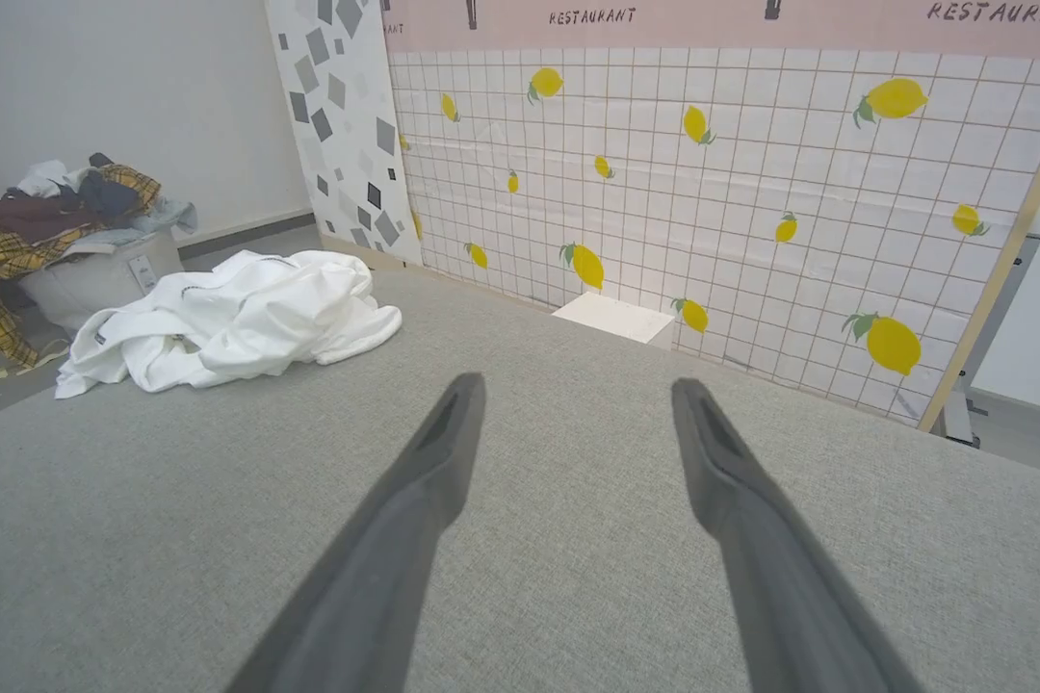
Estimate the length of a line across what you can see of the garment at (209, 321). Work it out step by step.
Real size: about 26.6 cm
Opposite edges: (70, 345), (373, 293)
Size in pixels = sqrt((373 - 70)^2 + (345 - 293)^2) = 307 px
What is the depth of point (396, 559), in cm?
7.5
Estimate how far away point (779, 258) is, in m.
0.81
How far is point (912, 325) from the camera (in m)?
0.73
